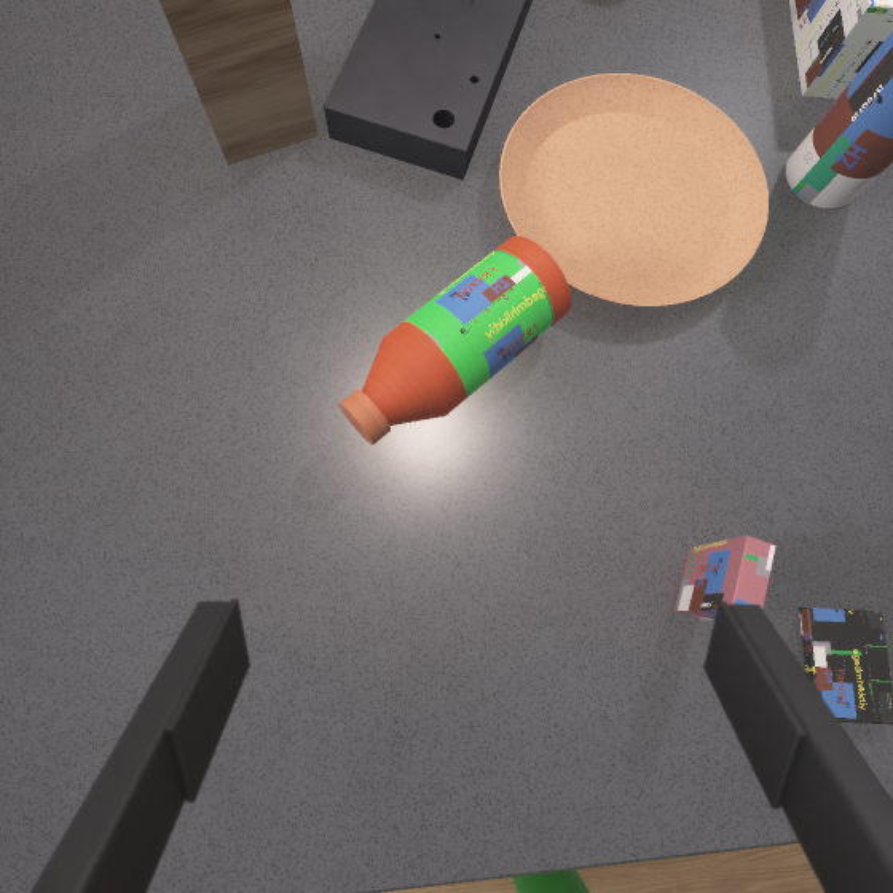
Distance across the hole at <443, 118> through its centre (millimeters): 15mm
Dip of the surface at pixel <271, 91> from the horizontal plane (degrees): 90°
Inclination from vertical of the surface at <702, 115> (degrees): 50°
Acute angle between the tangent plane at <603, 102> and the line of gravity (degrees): 54°
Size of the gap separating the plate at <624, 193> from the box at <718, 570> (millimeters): 149mm
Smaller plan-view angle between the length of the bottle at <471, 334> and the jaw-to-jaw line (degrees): 42°
